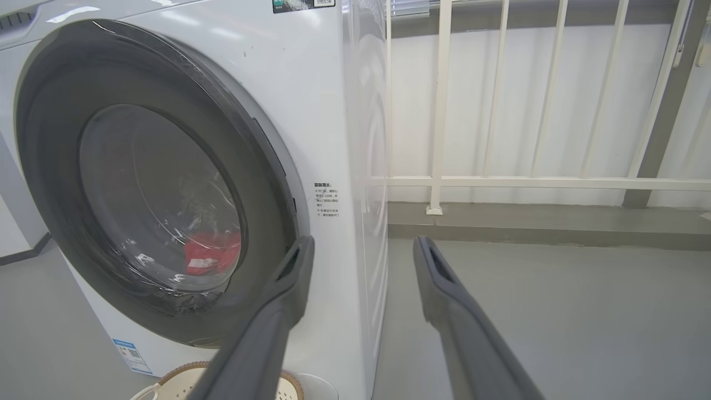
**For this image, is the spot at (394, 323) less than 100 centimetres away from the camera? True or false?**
true

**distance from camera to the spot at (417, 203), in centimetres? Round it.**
146 centimetres

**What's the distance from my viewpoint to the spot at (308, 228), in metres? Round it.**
0.37 metres

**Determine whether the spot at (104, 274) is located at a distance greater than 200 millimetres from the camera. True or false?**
true

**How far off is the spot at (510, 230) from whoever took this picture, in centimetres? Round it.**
115 centimetres

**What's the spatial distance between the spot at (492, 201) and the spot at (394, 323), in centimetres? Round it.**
94 centimetres

